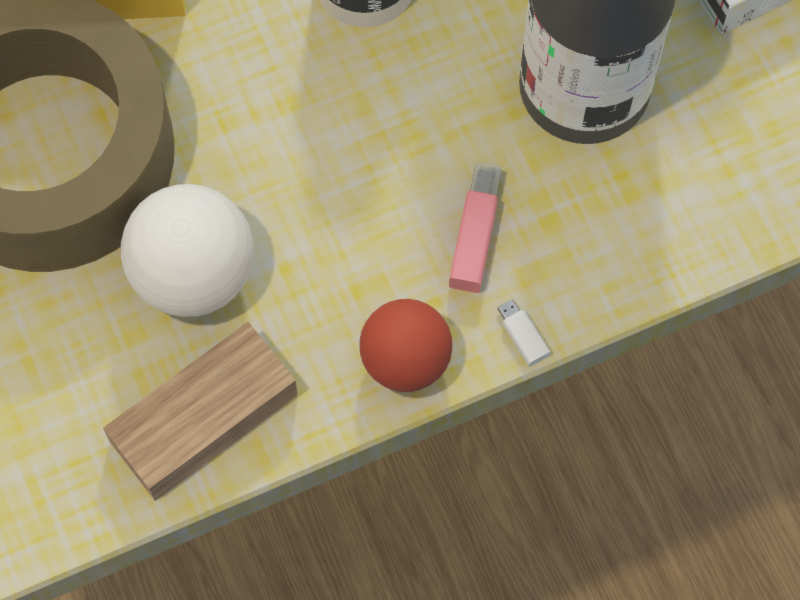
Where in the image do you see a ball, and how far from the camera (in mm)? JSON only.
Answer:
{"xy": [187, 250], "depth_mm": 906}

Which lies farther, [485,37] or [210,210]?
[485,37]

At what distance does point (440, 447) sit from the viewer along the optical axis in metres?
1.580

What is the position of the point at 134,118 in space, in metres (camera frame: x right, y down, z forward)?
(-0.114, -0.078, 0.932)

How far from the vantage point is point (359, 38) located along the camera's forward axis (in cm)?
99.8

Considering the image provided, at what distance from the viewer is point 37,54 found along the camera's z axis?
0.971 m

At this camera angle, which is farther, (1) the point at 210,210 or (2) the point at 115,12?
(2) the point at 115,12

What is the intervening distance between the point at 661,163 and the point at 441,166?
0.099 meters

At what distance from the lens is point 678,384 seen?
159.5cm

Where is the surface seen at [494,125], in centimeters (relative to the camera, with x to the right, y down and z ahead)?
(4.3, -7.9, 98.4)

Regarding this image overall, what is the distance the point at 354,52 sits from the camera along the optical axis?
995 mm

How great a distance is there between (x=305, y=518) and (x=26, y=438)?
0.641 meters

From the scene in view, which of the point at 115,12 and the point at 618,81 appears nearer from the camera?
the point at 618,81

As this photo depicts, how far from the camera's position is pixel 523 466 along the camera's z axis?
1575 mm

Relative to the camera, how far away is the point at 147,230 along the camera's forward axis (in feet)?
2.987

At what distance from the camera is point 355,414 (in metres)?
0.940

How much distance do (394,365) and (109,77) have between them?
0.598 feet

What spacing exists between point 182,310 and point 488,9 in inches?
8.18
